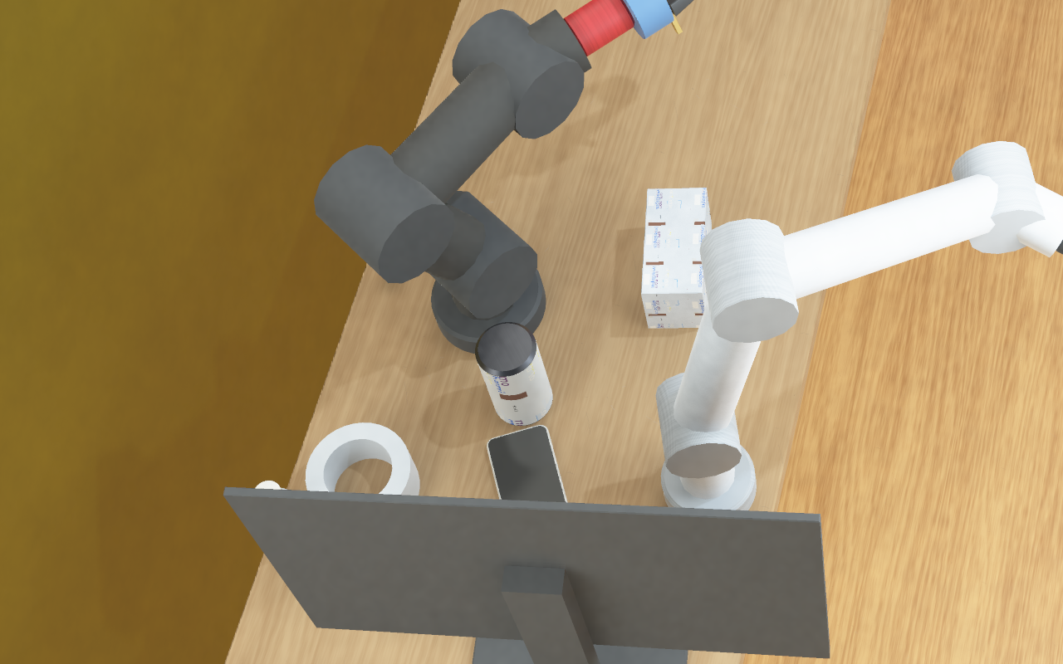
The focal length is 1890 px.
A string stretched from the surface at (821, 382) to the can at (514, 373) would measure 1.21 metres.
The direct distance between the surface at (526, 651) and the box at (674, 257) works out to 0.46 metres.
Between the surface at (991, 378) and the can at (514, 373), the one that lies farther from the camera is the surface at (991, 378).
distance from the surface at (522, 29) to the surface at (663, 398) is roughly 0.43 metres
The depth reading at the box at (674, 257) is 2.06 metres.
